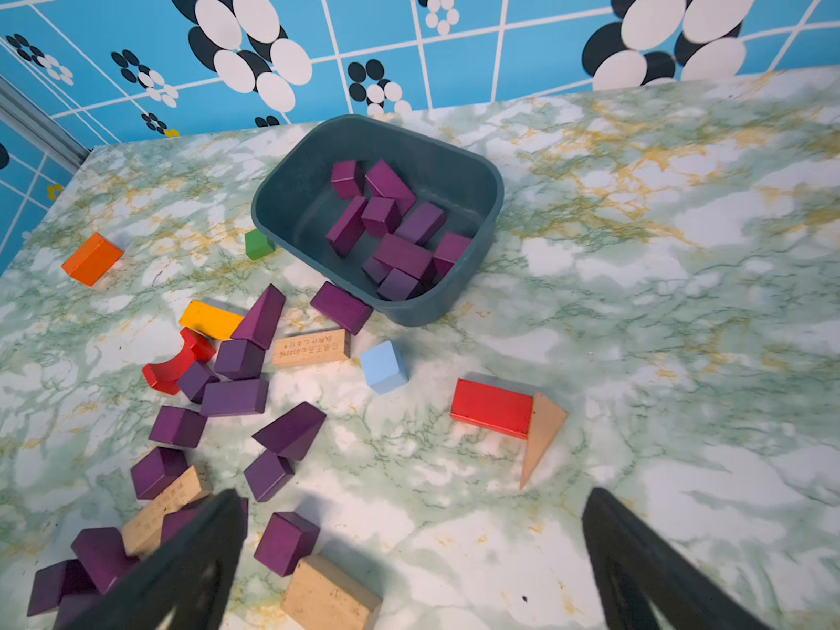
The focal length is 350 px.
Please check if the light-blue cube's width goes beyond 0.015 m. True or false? True.
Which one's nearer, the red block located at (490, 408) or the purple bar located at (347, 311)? The red block.
